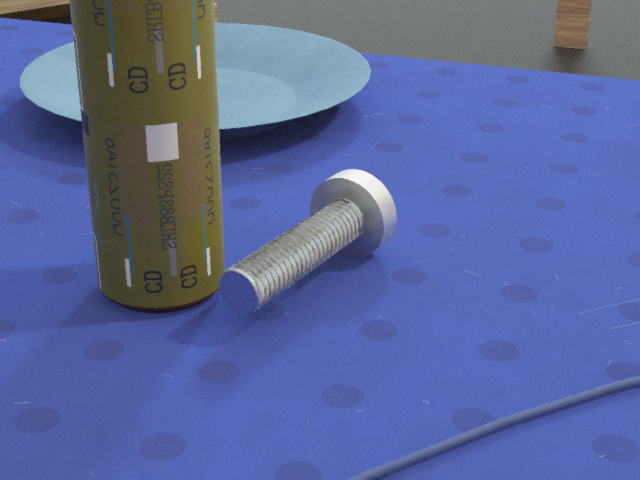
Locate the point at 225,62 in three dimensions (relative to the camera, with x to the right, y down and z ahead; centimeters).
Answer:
(-6.3, -11.8, 73.0)

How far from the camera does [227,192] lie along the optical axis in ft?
1.82

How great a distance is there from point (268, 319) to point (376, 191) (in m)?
0.08

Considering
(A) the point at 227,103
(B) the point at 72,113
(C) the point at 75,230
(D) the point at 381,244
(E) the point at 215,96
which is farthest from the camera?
(A) the point at 227,103

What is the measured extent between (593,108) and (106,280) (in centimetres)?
35.1

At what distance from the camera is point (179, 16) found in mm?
394

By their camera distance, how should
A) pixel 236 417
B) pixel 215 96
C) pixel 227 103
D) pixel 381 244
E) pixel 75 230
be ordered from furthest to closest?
pixel 227 103 → pixel 75 230 → pixel 381 244 → pixel 215 96 → pixel 236 417

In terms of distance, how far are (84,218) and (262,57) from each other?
24.1 cm

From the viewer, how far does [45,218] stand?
0.53 metres

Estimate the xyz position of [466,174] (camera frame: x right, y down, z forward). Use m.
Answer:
(0.077, -0.034, 0.576)

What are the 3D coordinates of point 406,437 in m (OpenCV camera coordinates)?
(0.029, 0.067, 0.372)

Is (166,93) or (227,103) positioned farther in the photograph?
(227,103)

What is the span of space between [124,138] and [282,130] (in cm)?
23.2

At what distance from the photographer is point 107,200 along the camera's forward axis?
0.42m

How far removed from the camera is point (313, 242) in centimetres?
44.9

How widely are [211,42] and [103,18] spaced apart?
0.04m

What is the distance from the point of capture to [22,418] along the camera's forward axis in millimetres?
382

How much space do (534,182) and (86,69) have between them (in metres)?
0.26

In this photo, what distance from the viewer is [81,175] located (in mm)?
574

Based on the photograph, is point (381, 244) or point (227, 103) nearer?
point (381, 244)

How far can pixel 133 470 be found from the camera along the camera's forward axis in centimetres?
35.6

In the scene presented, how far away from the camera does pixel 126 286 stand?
1.440ft

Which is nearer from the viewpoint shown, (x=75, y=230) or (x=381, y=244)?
(x=381, y=244)
